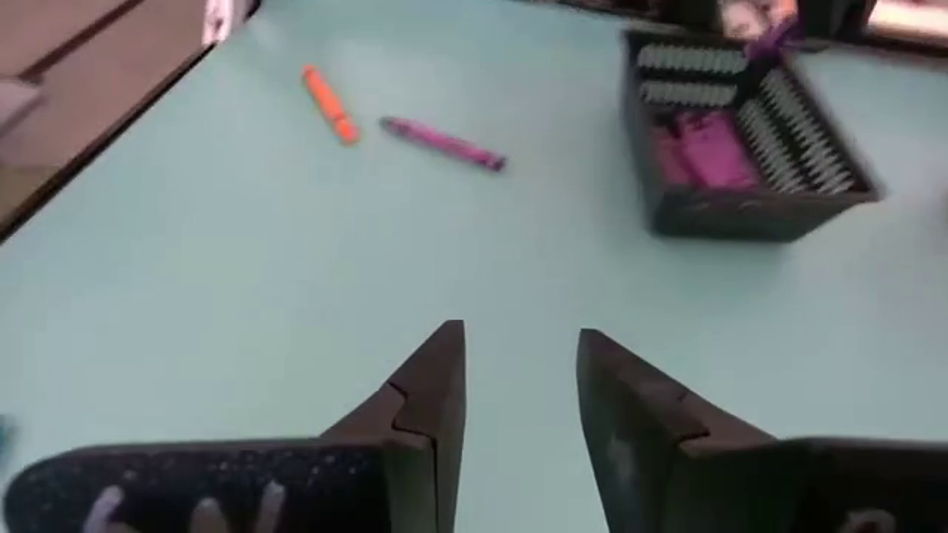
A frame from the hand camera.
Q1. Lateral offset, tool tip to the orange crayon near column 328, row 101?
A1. To line the gripper up with the orange crayon near column 328, row 101, it needs to move 116 millimetres left.

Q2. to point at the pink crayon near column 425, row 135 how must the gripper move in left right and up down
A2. Before approaching the pink crayon near column 425, row 135, the arm must first move 46 millimetres left and 27 millimetres up.

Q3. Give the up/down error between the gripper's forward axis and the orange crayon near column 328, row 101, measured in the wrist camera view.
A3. In the gripper's frame, the orange crayon near column 328, row 101 sits relative to its pointing line, up or down, at 48 millimetres up.

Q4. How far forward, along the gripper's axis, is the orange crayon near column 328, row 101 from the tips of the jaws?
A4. For the fingertips to be even with the orange crayon near column 328, row 101, the arm must advance 254 millimetres.

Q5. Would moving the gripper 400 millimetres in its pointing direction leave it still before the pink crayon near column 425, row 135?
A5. No.

